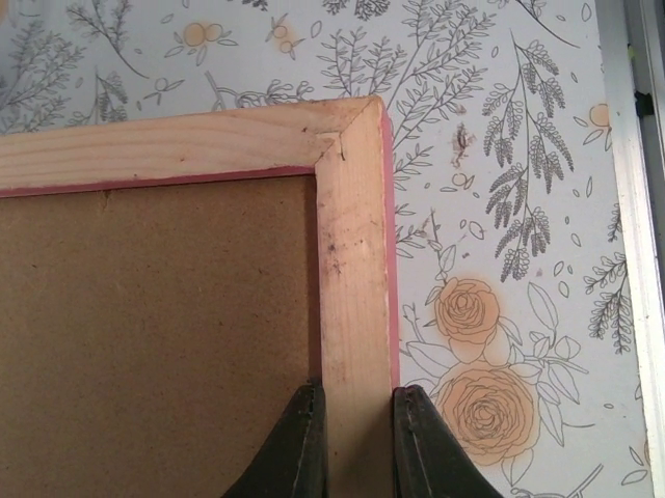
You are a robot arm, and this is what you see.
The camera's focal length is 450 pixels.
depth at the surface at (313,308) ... 0.096 metres
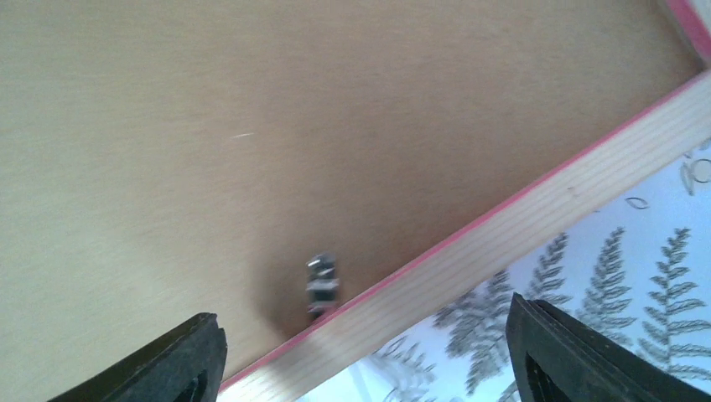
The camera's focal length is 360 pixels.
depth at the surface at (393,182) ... 0.118 metres
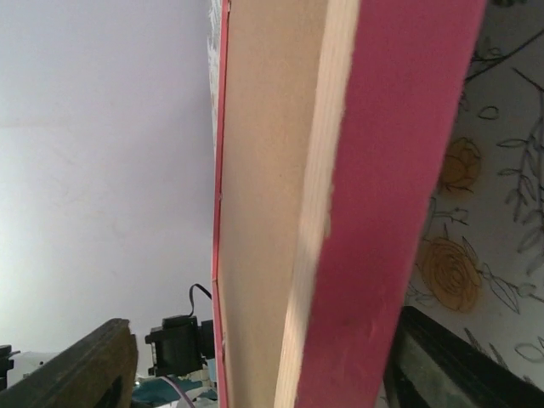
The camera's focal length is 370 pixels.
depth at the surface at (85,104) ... 0.697 metres
